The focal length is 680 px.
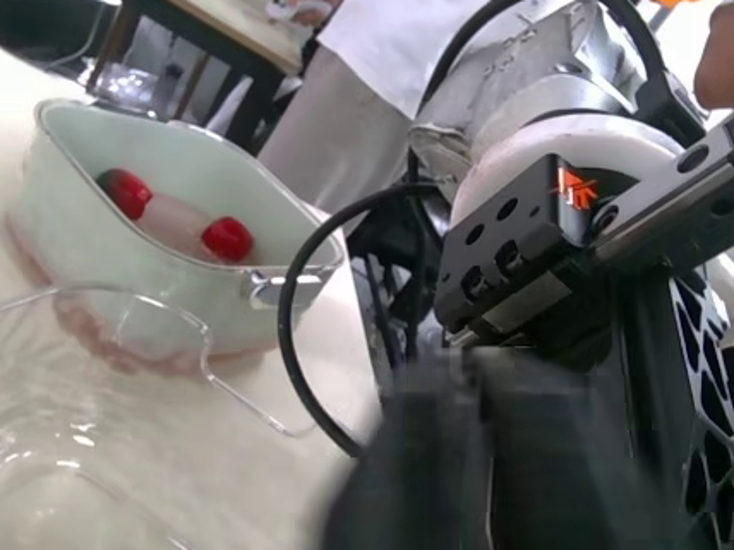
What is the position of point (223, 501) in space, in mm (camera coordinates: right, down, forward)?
(-65, 104, 307)

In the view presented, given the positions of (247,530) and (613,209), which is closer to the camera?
(613,209)

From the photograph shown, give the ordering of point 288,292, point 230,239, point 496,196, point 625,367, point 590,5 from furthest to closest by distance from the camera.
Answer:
point 230,239
point 288,292
point 590,5
point 496,196
point 625,367

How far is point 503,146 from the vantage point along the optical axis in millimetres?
174

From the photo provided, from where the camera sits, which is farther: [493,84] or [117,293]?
[117,293]

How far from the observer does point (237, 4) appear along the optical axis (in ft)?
4.320

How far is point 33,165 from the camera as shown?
34.6 cm

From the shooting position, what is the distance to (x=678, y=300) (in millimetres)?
122

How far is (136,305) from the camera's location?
32.9 cm

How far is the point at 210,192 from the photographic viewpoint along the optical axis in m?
0.476

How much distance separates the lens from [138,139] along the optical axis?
0.437m

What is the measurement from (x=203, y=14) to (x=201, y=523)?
1005 mm

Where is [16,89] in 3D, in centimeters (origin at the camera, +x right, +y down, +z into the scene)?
(-26.7, -14.1, 53.8)

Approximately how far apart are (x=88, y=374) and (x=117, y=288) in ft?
0.143

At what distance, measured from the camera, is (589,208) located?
13.3 centimetres

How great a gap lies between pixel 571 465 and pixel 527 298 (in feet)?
0.231

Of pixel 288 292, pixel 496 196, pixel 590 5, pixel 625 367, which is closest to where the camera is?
pixel 625 367

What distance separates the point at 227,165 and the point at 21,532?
0.283m

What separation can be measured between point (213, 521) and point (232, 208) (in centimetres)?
24.0

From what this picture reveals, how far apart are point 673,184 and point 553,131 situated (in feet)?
0.156

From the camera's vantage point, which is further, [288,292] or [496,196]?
[288,292]

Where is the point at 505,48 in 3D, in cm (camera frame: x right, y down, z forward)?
(4.6, -7.4, 22.5)

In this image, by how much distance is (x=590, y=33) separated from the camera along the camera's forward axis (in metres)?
0.200
